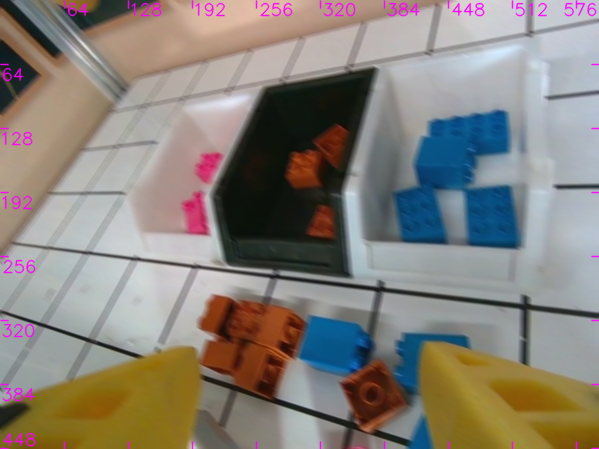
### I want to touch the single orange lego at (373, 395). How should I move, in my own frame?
Move the gripper 4.5 centimetres right, 12.8 centimetres down and 9.5 centimetres forward.

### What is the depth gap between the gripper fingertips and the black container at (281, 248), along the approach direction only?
19.7 centimetres forward.

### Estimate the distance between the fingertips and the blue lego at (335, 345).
16.5 centimetres from the fingertips.

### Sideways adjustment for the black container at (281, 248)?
Looks like 1.8 centimetres left.

